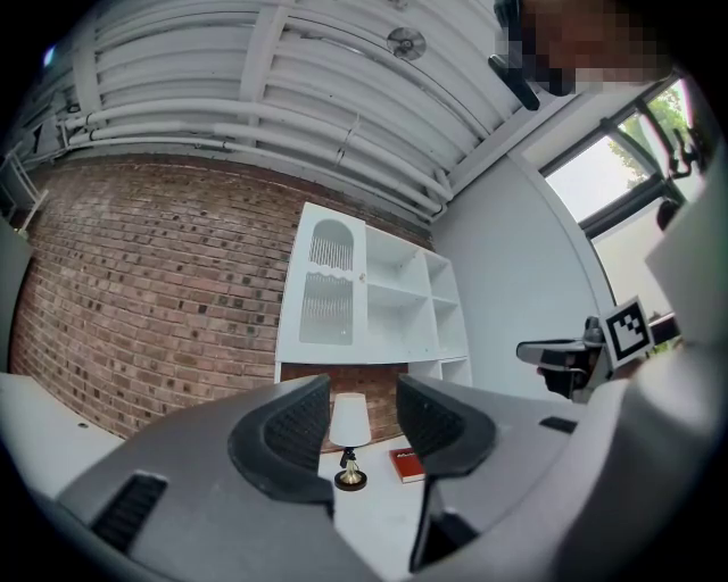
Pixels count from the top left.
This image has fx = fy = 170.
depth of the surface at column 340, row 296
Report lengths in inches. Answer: Approximately 24.6 inches.
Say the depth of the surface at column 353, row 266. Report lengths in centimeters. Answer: Approximately 69.8 centimeters.
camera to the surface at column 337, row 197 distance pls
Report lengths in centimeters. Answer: Approximately 129.8 centimeters.
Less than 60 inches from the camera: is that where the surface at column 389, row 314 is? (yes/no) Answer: Yes.
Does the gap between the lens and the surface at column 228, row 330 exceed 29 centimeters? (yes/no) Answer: Yes.
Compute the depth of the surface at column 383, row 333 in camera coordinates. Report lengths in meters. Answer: Approximately 0.964 meters.
